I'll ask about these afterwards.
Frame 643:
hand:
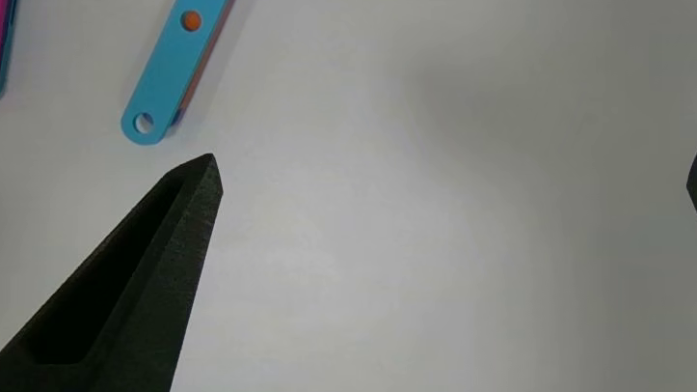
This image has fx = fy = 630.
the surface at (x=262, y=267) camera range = 0.303 m.
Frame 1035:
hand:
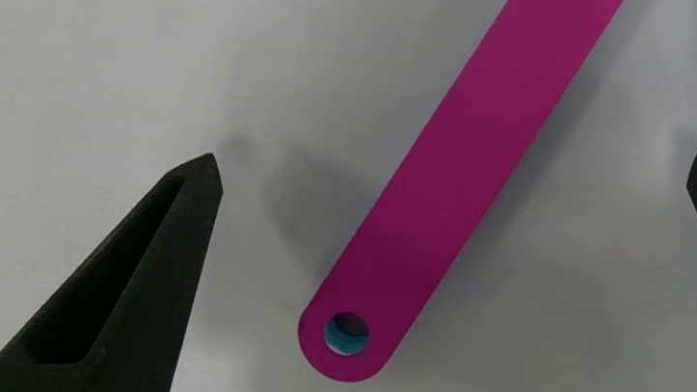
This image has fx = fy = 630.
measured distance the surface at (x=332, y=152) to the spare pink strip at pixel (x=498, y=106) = 0.039 m.
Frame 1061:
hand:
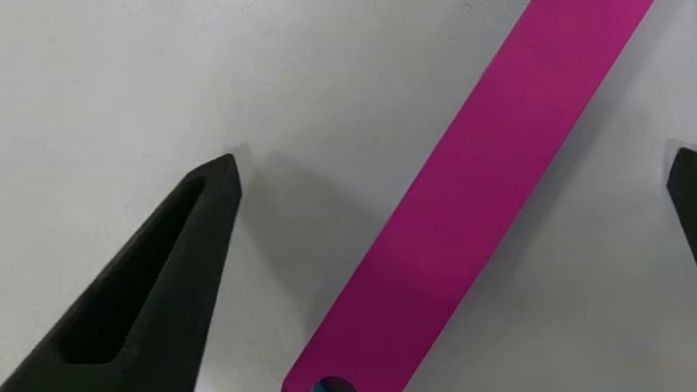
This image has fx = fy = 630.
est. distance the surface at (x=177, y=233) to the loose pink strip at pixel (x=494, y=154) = 0.058 m.
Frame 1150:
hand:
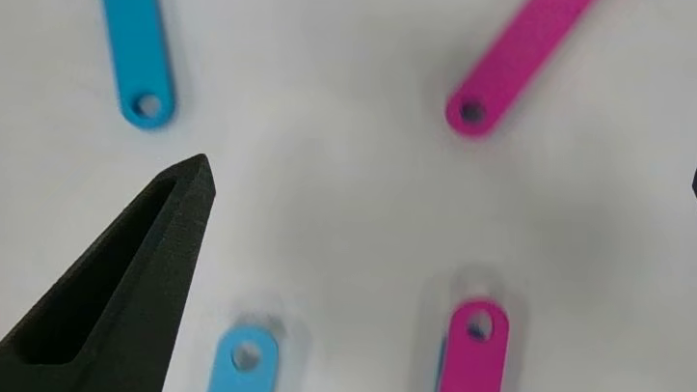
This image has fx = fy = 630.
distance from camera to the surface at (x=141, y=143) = 0.233 m.
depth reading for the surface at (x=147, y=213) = 0.111 m.
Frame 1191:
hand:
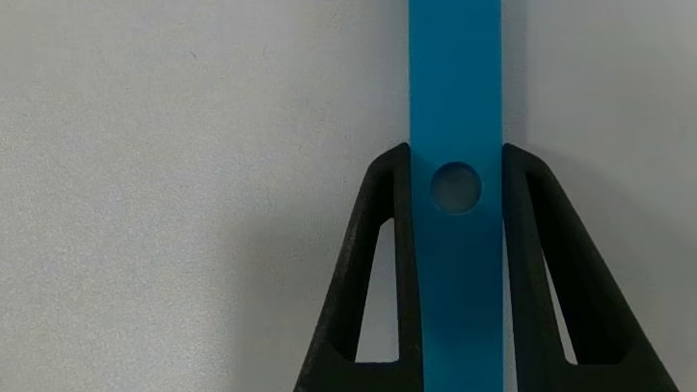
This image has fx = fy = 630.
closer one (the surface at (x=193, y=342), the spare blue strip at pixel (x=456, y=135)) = The spare blue strip at pixel (x=456, y=135).
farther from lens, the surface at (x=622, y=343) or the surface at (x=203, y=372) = The surface at (x=203, y=372).
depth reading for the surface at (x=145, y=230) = 0.147 m.
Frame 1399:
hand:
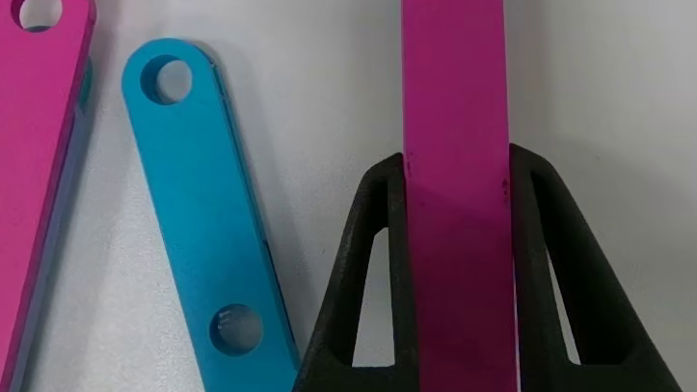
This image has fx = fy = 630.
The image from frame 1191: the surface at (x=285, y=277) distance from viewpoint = 0.146 m.
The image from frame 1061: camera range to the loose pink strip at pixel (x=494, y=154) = 0.115 m.
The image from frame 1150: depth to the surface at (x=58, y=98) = 0.236 m.
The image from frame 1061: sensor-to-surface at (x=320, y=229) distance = 0.133 m.
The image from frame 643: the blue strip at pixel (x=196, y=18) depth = 0.288 m.
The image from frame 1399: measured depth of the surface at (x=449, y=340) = 0.115 m.
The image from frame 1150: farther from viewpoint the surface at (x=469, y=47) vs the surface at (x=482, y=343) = The surface at (x=469, y=47).
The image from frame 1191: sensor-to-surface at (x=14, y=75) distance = 0.147 m.
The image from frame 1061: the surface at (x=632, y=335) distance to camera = 0.124 m.
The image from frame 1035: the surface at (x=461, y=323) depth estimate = 0.137 m.
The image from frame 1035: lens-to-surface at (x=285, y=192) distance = 0.142 m.
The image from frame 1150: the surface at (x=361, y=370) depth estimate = 0.217 m.
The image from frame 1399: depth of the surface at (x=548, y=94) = 0.131 m.
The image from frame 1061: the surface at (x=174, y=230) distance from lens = 0.112 m.
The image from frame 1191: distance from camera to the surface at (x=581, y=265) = 0.102 m.
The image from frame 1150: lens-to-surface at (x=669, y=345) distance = 0.215 m.
